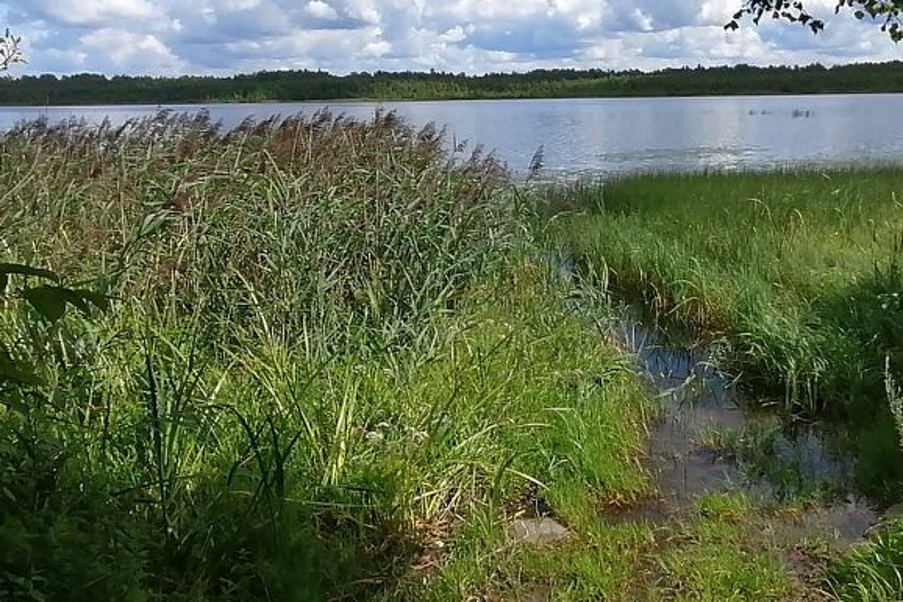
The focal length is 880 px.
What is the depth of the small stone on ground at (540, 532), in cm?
539.1
